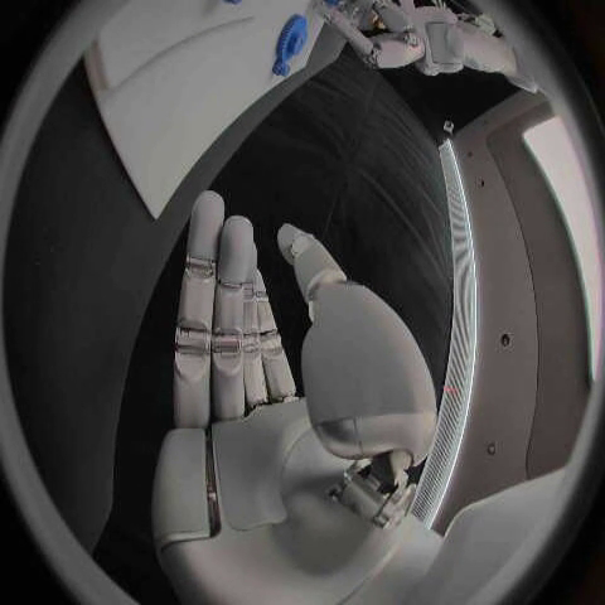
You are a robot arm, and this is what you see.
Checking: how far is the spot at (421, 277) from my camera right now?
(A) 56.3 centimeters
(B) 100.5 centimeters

(B) 100.5 centimeters

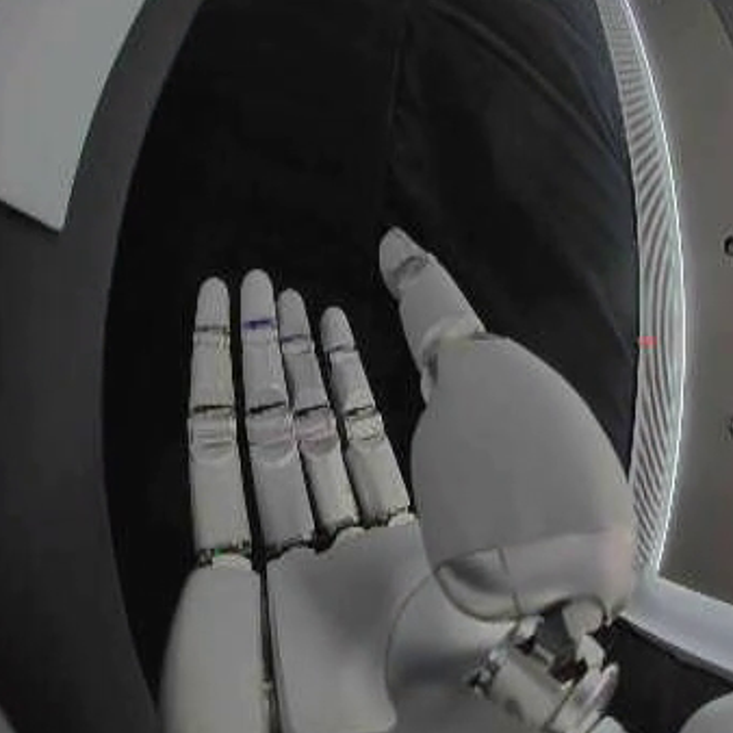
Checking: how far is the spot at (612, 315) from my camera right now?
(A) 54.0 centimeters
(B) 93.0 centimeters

(B) 93.0 centimeters

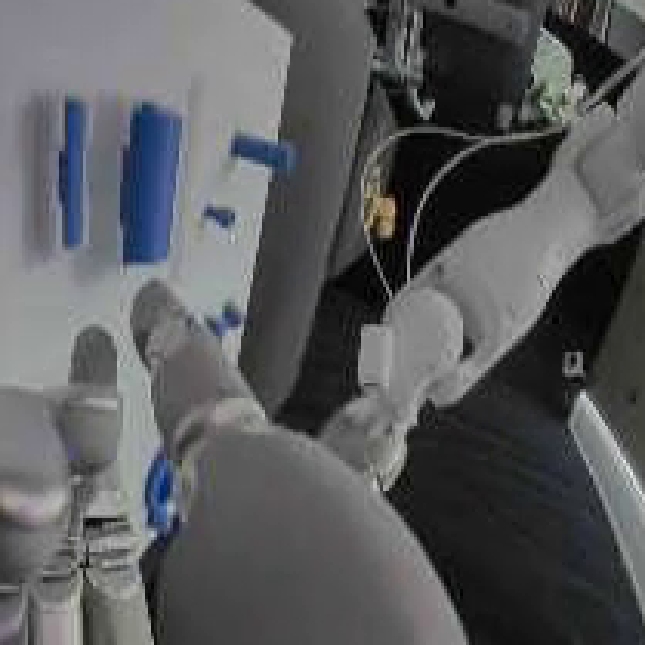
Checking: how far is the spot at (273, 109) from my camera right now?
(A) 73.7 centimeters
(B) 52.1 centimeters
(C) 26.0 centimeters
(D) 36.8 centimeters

(D) 36.8 centimeters

